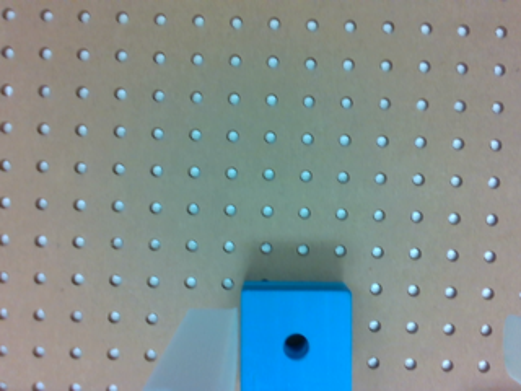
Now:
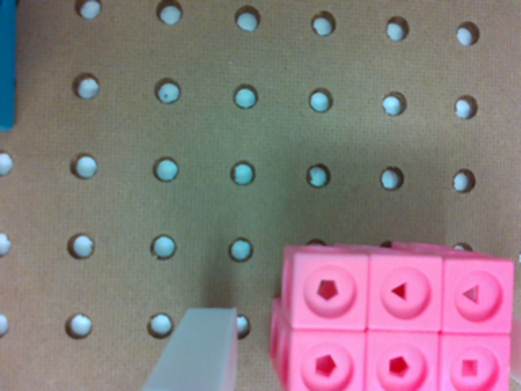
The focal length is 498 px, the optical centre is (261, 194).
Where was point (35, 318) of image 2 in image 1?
out of view
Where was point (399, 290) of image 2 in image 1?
out of view
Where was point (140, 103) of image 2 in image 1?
[398, 371]
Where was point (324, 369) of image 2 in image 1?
out of view
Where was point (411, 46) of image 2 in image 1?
out of view
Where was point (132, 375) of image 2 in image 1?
out of view
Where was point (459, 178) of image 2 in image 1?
out of view
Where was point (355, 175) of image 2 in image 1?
out of view
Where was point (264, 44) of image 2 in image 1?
[457, 342]
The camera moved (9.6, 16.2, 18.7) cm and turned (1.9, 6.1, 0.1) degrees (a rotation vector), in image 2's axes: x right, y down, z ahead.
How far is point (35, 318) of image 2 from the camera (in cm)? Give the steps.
Same point in image 1: out of view, so can't triangulate
Depth: about 15.8 cm
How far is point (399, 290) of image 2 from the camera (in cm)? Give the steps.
Same point in image 1: out of view, so can't triangulate
Depth: about 13.2 cm
